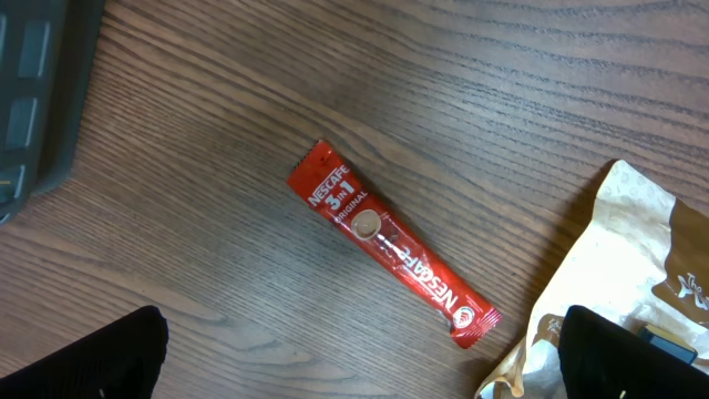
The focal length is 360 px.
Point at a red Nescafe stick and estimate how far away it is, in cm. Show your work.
Pixel: (324, 181)
Edge pixels: (303, 160), (481, 335)
Span in pixels = sqrt((481 - 303)^2 + (335 - 160)^2) = 250 px
Real span: about 15.4 cm
Depth = focal length * real span / span in pixels = 360 * 15.4 / 250 = 22.2 cm
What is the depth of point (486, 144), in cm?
20.2
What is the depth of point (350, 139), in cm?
20.9
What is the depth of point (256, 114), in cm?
21.0
